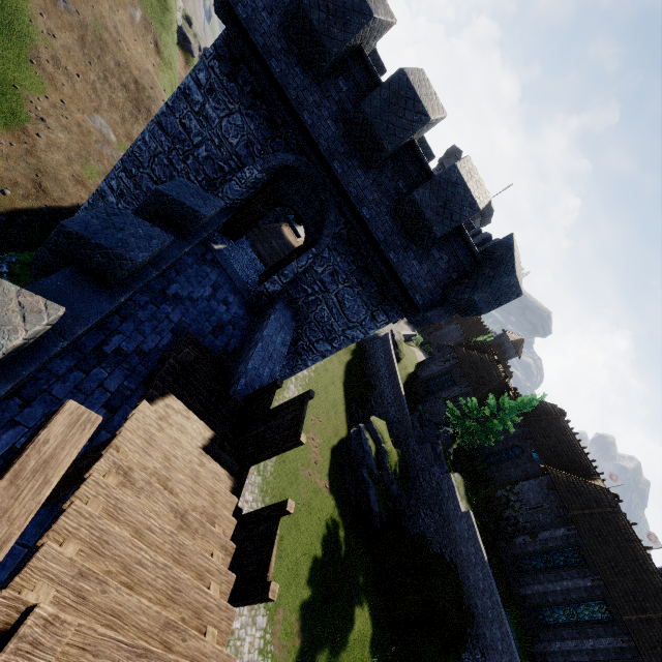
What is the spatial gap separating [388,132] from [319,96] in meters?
2.24

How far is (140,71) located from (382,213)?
104ft

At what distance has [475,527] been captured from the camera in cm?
2458

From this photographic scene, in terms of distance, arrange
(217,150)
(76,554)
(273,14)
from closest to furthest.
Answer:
(76,554) < (273,14) < (217,150)

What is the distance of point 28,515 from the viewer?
6.75 feet

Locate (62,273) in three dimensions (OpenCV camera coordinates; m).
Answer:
(-4.59, -0.98, 5.66)

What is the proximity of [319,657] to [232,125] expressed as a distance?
25150 millimetres

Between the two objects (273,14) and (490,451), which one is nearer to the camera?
(273,14)

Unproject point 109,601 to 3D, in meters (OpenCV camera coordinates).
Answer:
(-1.52, 1.85, 2.26)

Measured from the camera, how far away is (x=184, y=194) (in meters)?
8.45

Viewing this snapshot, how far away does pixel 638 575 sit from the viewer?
2198 centimetres

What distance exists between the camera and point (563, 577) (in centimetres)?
2342

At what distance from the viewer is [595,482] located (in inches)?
1108

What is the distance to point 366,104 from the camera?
26.7ft

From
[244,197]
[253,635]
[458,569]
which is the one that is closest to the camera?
[244,197]

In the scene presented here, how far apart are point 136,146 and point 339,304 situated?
28.4 feet

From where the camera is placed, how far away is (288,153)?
32.5ft

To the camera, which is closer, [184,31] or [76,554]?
[76,554]

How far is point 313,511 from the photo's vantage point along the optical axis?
909 inches

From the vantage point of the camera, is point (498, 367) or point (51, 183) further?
point (498, 367)

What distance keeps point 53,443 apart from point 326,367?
32.2m

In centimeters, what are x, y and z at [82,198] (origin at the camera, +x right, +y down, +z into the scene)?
(-1480, -791, 1969)

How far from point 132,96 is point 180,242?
27.7 metres
